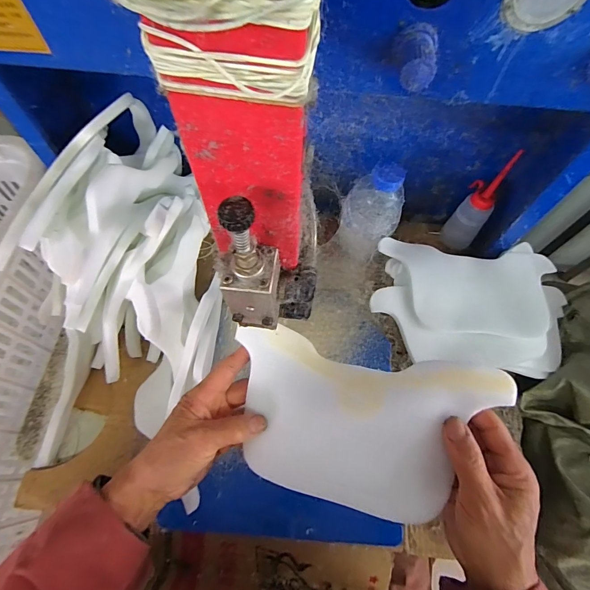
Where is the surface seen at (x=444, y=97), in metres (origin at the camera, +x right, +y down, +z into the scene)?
(0.140, -0.186, 0.330)

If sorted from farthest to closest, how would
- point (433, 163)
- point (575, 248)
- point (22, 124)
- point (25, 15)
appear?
point (575, 248) → point (433, 163) → point (22, 124) → point (25, 15)

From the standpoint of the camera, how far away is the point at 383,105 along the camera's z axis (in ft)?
1.52

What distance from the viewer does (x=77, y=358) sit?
47.2 centimetres

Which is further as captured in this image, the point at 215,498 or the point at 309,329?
the point at 309,329

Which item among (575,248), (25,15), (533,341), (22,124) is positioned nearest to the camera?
(25,15)

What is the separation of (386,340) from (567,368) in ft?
0.81

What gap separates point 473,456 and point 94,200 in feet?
1.45

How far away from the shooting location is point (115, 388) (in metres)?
0.51

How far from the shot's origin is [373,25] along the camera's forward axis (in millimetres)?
284

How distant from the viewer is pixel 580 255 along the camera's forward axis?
2.550 feet

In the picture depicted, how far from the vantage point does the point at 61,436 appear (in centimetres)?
48.2

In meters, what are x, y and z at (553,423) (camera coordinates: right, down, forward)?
(0.366, 0.180, 0.526)

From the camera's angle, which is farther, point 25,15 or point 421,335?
point 421,335

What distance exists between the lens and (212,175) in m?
0.18

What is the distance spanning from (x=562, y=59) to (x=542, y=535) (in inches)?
22.12

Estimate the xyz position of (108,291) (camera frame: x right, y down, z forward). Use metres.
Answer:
(-0.245, -0.005, 0.459)

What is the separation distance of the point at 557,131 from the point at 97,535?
2.142 feet

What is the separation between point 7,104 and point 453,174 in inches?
23.47

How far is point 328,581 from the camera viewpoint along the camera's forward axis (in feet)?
1.55

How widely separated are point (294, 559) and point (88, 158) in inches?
22.38

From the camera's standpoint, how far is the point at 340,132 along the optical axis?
50.5cm

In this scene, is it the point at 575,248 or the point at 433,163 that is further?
the point at 575,248
